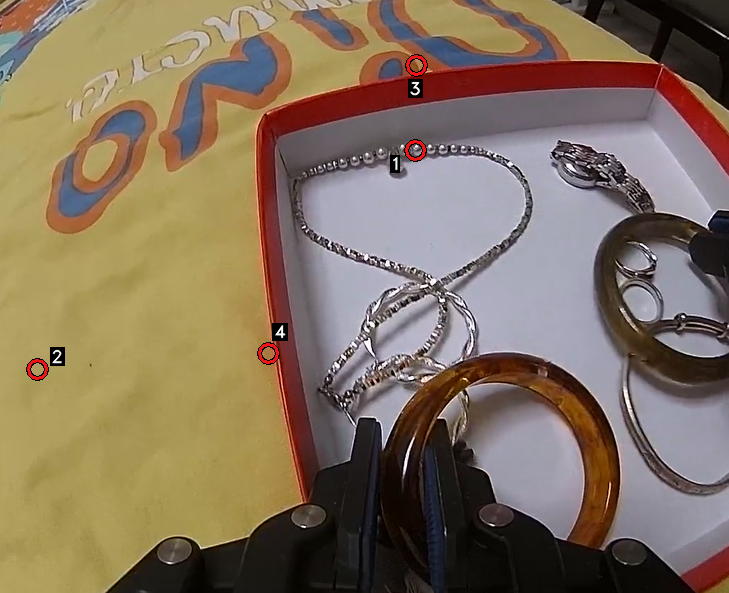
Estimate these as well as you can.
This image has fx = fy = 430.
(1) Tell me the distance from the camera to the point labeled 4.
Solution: 15.2 centimeters
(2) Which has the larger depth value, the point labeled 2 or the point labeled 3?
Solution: the point labeled 3
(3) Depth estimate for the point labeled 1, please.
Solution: 19.1 centimeters
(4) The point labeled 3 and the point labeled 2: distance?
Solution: 25.7 centimeters
